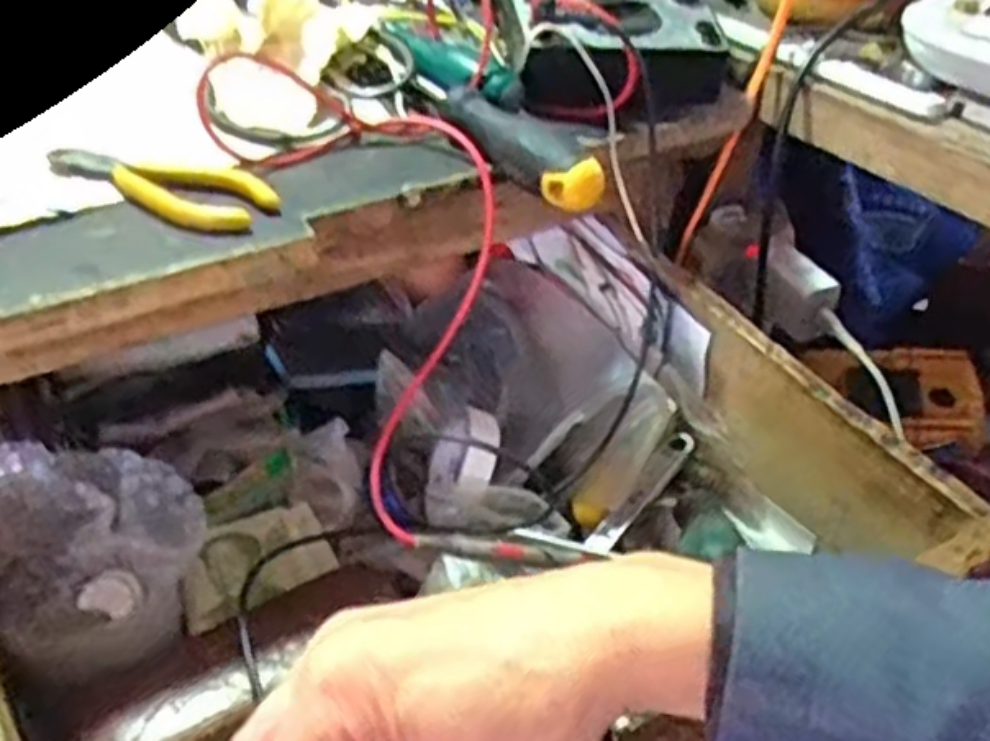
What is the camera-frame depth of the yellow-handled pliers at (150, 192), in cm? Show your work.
Opposite edges: (50, 167), (280, 196)
True size across the view ≈ 9.9 cm
Apparent size = √((280 − 50)² + (196 − 167)²) = 232 px
Focal length ≈ 1000 px
Distance = focal length × true size ÷ apparent size = 1000 × 9.9 ÷ 232 = 42.7 cm
